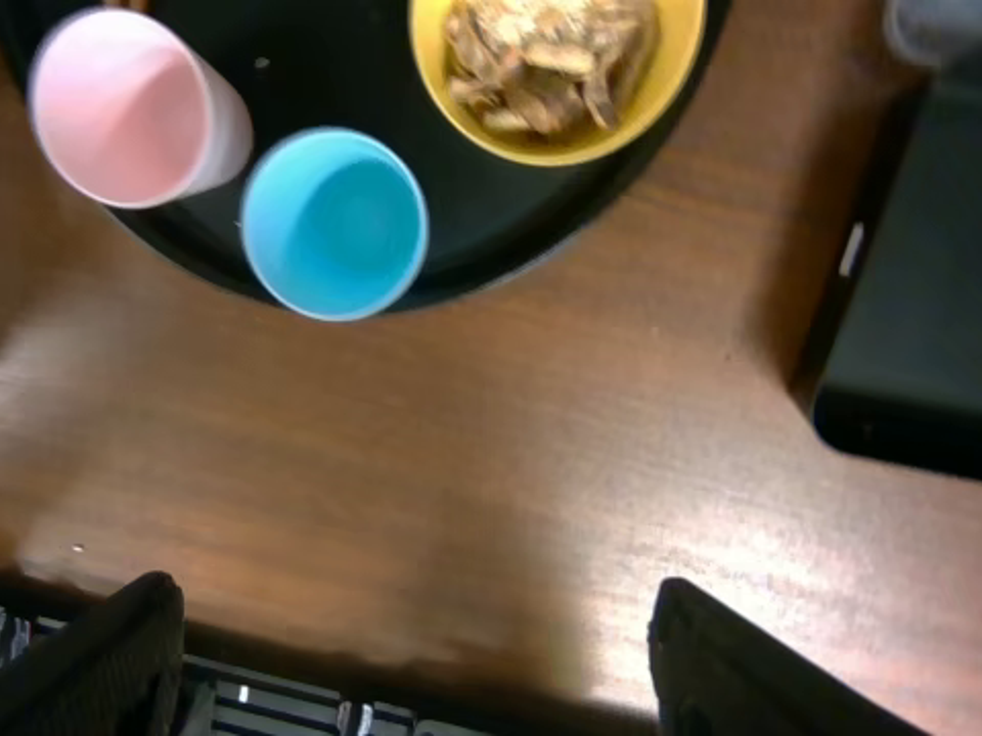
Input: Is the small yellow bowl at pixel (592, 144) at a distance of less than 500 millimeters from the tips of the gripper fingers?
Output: yep
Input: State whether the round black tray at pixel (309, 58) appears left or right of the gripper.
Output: left
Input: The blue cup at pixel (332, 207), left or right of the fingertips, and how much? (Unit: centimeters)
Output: left by 4.3 centimeters
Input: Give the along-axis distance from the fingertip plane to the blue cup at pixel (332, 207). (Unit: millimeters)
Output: 273 millimeters
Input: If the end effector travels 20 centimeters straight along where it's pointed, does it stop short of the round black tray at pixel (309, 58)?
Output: yep
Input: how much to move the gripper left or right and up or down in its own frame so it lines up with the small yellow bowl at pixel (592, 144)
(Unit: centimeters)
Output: right by 7.8 centimeters / up by 4.0 centimeters
